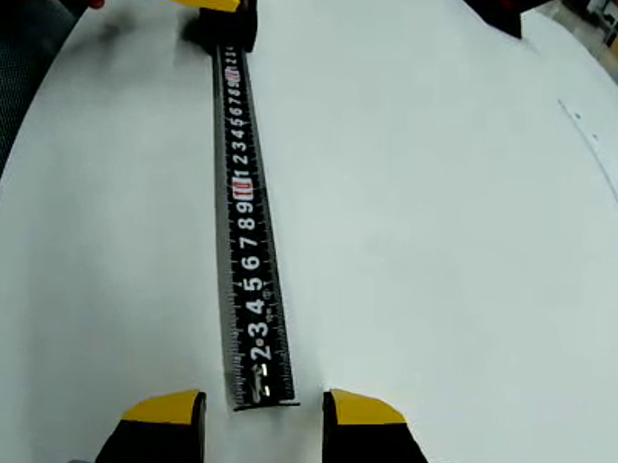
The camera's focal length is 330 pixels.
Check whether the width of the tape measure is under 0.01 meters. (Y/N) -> N
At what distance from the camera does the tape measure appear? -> ~0.13 meters
